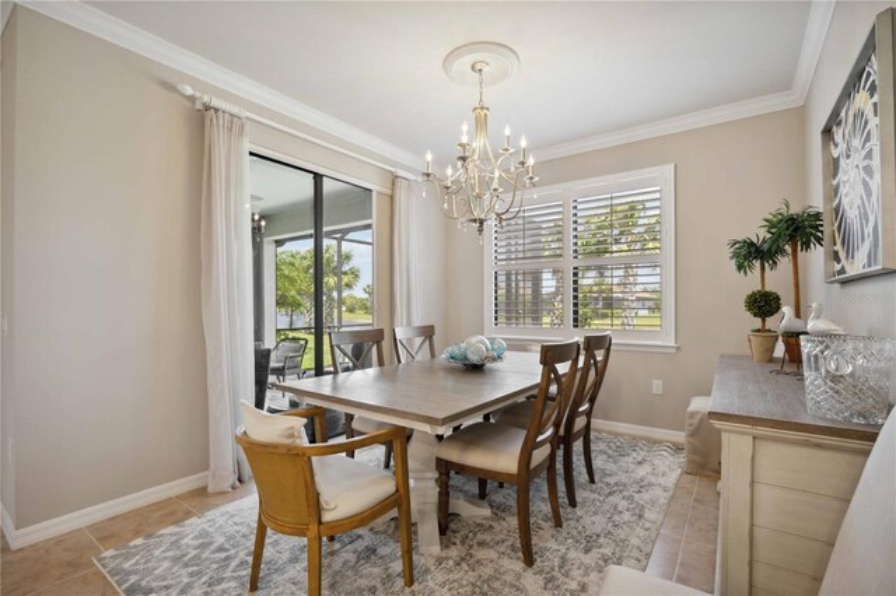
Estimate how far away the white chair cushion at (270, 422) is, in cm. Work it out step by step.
Edges: (241, 417), (307, 437)
Physical span ≈ 22.8 cm
Span in pixels = √((307 − 241)² + (437 − 417)²) = 69 px
Focal length ≈ 410 px
Distance = focal length × physical span ÷ span in pixels = 410 × 22.8 ÷ 69 = 135.5 cm
